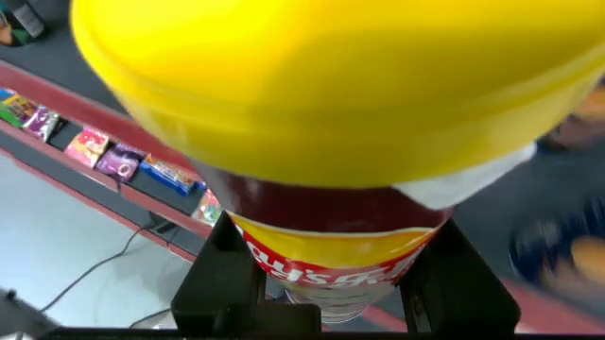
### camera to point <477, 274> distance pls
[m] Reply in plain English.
About 0.078 meters.

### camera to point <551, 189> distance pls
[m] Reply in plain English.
About 0.319 meters.

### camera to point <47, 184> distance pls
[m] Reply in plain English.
About 1.311 meters.

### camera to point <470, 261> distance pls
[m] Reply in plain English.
About 0.081 meters.

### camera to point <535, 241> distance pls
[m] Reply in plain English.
About 0.281 meters.

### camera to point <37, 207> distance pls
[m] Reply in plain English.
About 1.278 meters.

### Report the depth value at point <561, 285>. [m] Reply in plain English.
About 0.243 meters.

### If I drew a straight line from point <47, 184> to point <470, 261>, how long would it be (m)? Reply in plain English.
Just about 1.666 meters.

